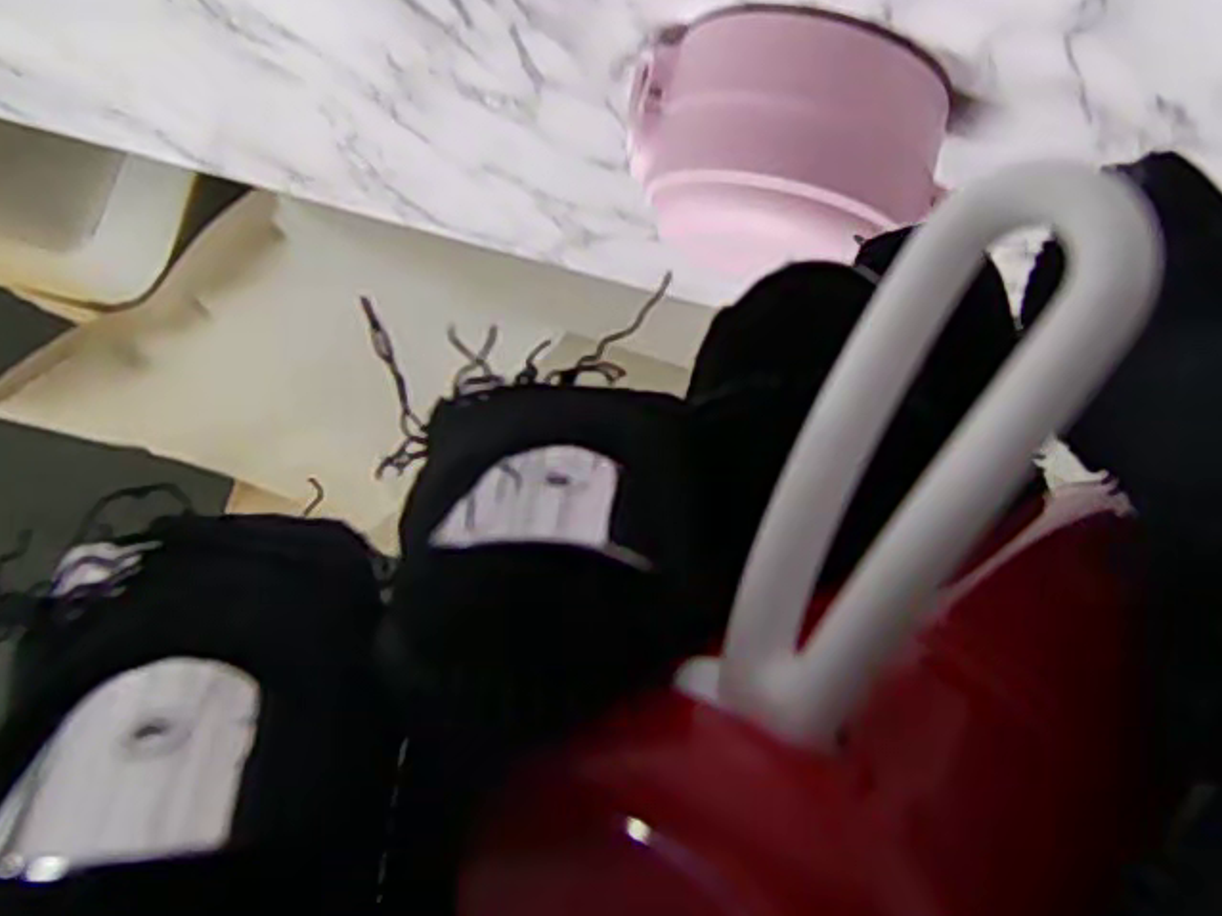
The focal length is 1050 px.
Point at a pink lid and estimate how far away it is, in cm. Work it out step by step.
Pixel: (788, 132)
Opposite edges: (634, 176), (952, 84)
Size in pixels = √((952 - 634)² + (176 - 84)²) = 331 px
Physical size ≈ 7.2 cm
Distance = focal length × physical size / size in pixels = 1050 × 7.2 / 331 = 22.8 cm
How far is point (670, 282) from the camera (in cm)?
48.2
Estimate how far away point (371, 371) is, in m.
0.559
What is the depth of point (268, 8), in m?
0.283
